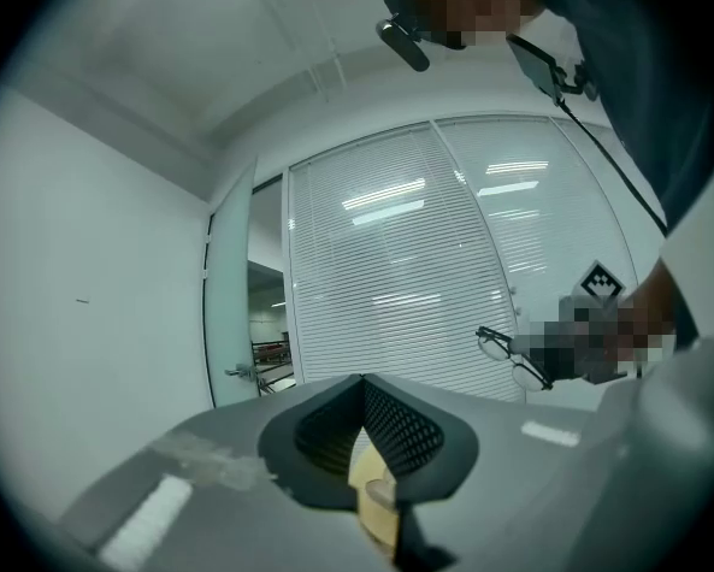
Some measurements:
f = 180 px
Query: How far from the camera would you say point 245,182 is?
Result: Approx. 98.9 centimeters.
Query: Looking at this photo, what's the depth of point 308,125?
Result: Approx. 115.0 centimeters.
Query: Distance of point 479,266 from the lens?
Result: Approx. 78.0 centimeters.
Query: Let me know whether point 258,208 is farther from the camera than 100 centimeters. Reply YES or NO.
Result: YES.
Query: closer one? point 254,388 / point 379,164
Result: Point 254,388.
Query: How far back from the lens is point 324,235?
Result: Approx. 101.0 centimeters.
